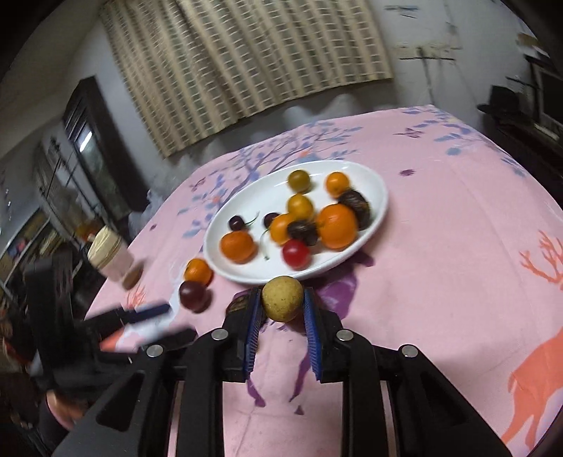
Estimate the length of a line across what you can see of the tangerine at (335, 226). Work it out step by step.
True size ≈ 4.1 cm
Edge pixels: (318, 233), (356, 219)
Size in pixels = √((356 - 318)² + (233 - 219)²) = 40 px
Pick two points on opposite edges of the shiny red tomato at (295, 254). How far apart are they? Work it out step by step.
True size ≈ 2.7 cm
Edge pixels: (287, 263), (305, 244)
Size in pixels = √((305 - 287)² + (263 - 244)²) = 26 px
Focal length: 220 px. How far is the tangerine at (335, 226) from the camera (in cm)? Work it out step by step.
Distance = focal length · true size / size in pixels = 220 · 4.1 / 40 = 22.5 cm
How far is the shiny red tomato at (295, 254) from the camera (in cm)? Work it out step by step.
Distance = focal length · true size / size in pixels = 220 · 2.7 / 26 = 22.8 cm
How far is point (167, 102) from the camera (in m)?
0.942
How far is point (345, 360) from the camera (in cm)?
6.8
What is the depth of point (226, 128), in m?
1.102
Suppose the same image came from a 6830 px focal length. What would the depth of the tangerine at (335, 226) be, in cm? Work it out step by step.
Distance = focal length · true size / size in pixels = 6830 · 4.1 / 40 = 700.1 cm
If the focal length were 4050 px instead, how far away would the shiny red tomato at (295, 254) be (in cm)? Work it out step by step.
Distance = focal length · true size / size in pixels = 4050 · 2.7 / 26 = 420.6 cm
